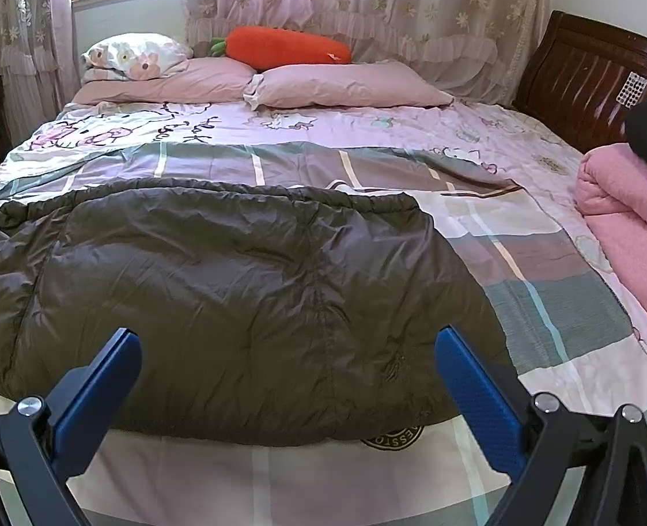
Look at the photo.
whether pixel (x=245, y=148) is farther from the viewer than pixel (x=533, y=215)
yes

how far between pixel (x=245, y=148) and pixel (x=303, y=81)
Measure in cm. A rough figure will do. Leave out the unit.
41

What's the camera depth reading for pixel (x=258, y=79)? Measure in cm. A rough figure will do. Leave out the unit.
106

camera to pixel (x=479, y=253) longer than camera to pixel (x=184, y=392)?
yes

is pixel (x=303, y=81) further away than 50 cm from cam
yes

Estimate the distance that separates pixel (x=479, y=253) and pixel (x=533, y=215). Measure in cm. A rough figure will do. Leave out the unit.
24

what depth is pixel (x=401, y=410) at
Measure in cm. A rough figure will do. Leave out the unit.
28

